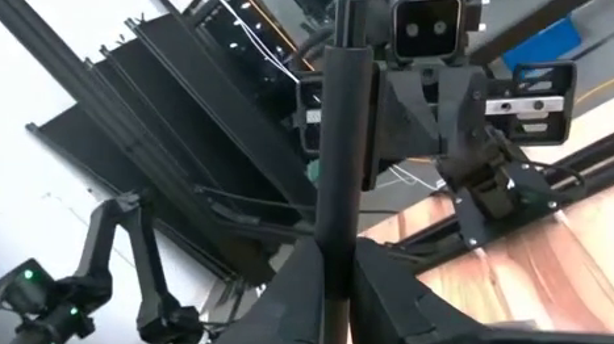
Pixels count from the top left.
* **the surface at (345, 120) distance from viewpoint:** 0.089 meters
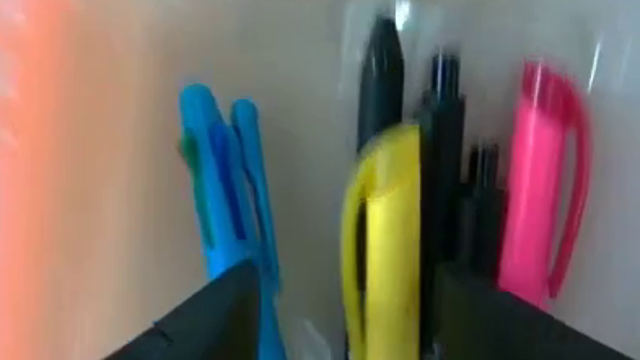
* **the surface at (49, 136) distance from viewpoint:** 0.128 meters
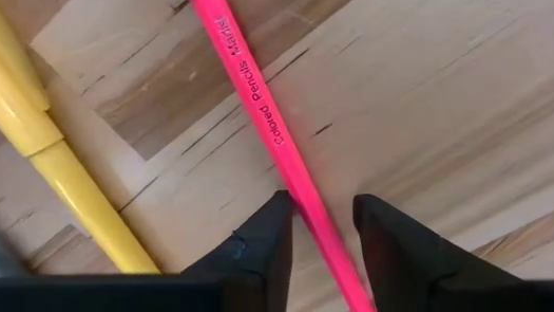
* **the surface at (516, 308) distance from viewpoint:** 0.038 meters
